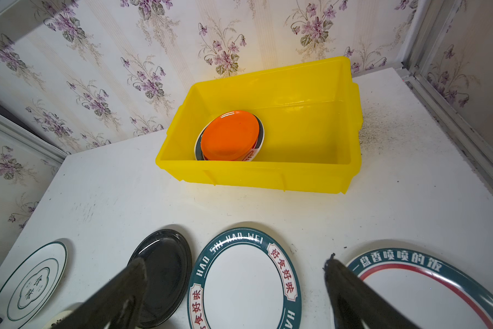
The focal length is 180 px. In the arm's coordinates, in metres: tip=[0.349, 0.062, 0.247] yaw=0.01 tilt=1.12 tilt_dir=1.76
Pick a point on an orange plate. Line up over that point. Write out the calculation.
Orange plate: pixel (231, 134)
Going straight down, the gripper lands at: (283, 290)
Gap right in the picture ~ -0.078 m
Gap up in the picture ~ 0.308 m
Picture right, in the arm's axes = (cos(yaw), sin(yaw)) = (cos(0.01), sin(0.01)) = (1.000, 0.010)
Picture up, in the arm's axes = (-sin(yaw), cos(yaw)) = (-0.010, 1.000)
Move = gap right * picture right + gap up * picture up = -0.078 * (1.000, 0.010) + 0.308 * (-0.010, 1.000) = (-0.081, 0.307) m
New position = tip + move = (0.349, 0.062) + (-0.081, 0.307) = (0.268, 0.369) m
Distance to move = sqrt((-0.081)**2 + 0.307**2) = 0.318 m
Lined up already (within 0.02 m)? 0.318 >= 0.02, so no
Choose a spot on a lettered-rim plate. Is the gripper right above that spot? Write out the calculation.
Lettered-rim plate: pixel (241, 235)
Going straight down, the gripper lands at: (283, 290)
Gap right in the picture ~ -0.060 m
Gap up in the picture ~ 0.078 m
Picture right, in the arm's axes = (cos(yaw), sin(yaw)) = (cos(0.01), sin(0.01)) = (1.000, 0.010)
Picture up, in the arm's axes = (-sin(yaw), cos(yaw)) = (-0.010, 1.000)
Move = gap right * picture right + gap up * picture up = -0.060 * (1.000, 0.010) + 0.078 * (-0.010, 1.000) = (-0.061, 0.077) m
New position = tip + move = (0.349, 0.062) + (-0.061, 0.077) = (0.288, 0.139) m
Distance to move = sqrt((-0.061)**2 + 0.077**2) = 0.098 m
Lined up (within 0.02 m)? 0.098 >= 0.02, so no
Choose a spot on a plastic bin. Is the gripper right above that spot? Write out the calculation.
Plastic bin: pixel (304, 98)
Going straight down, the gripper lands at: (283, 290)
Gap right in the picture ~ 0.107 m
Gap up in the picture ~ 0.355 m
Picture right, in the arm's axes = (cos(yaw), sin(yaw)) = (cos(0.01), sin(0.01)) = (1.000, 0.010)
Picture up, in the arm's axes = (-sin(yaw), cos(yaw)) = (-0.010, 1.000)
Move = gap right * picture right + gap up * picture up = 0.107 * (1.000, 0.010) + 0.355 * (-0.010, 1.000) = (0.103, 0.356) m
New position = tip + move = (0.349, 0.062) + (0.103, 0.356) = (0.452, 0.418) m
Distance to move = sqrt(0.103**2 + 0.356**2) = 0.371 m
Lined up (within 0.02 m)? 0.371 >= 0.02, so no
